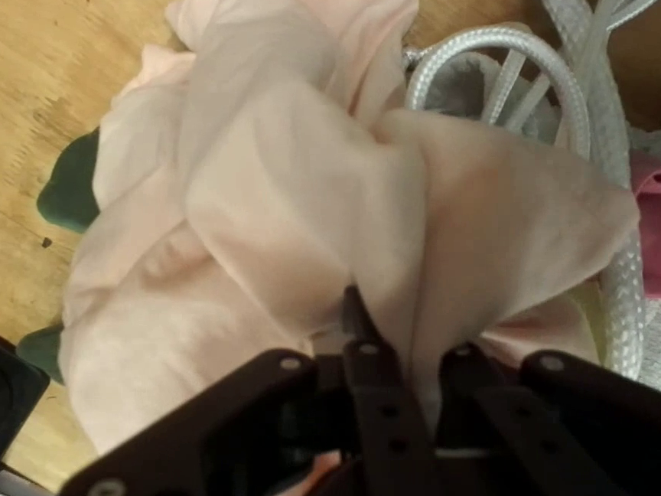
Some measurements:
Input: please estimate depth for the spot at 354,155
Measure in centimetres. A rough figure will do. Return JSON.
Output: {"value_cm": 15}
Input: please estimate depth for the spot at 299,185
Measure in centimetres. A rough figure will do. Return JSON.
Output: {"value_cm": 15}
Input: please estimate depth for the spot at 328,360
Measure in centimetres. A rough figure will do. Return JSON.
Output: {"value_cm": 13}
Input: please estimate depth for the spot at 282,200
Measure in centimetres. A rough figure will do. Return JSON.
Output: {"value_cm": 15}
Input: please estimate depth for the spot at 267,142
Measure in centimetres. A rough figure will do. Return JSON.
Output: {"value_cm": 15}
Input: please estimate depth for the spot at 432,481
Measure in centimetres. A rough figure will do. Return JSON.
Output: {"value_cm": 8}
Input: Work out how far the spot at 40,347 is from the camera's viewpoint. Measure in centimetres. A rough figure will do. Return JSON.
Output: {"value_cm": 26}
